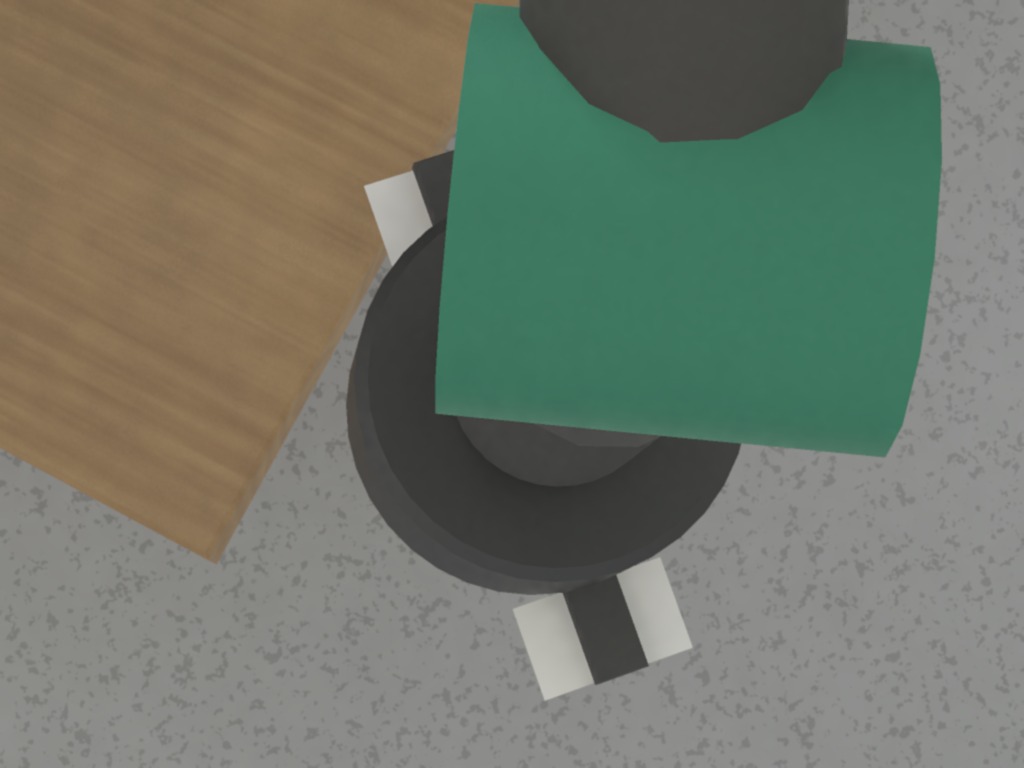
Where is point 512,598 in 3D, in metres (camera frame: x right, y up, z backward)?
(0.000, -0.140, -1.524)

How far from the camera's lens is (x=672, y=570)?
1.527m

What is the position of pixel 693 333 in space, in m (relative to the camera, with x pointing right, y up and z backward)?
(0.025, 0.007, -0.329)

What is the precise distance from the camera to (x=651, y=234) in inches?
12.77

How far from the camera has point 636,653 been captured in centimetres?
53.0

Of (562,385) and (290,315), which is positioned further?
(290,315)

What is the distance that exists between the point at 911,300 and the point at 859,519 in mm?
1223

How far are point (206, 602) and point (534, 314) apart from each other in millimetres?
1221

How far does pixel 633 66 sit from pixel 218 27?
1.770ft

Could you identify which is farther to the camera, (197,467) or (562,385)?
(197,467)

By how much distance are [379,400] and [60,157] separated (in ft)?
1.251

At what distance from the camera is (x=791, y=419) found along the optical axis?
34.0 centimetres

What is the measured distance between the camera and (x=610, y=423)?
34.8 centimetres

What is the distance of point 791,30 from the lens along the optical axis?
0.324 meters

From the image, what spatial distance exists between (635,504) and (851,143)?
0.176 metres

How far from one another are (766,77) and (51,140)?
55.1 centimetres

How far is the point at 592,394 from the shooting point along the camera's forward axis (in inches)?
13.31

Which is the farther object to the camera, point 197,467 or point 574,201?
point 197,467

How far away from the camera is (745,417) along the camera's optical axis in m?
0.341

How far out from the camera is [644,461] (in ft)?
1.618

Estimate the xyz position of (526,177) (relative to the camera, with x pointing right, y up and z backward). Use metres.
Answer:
(0.002, 0.029, -0.325)
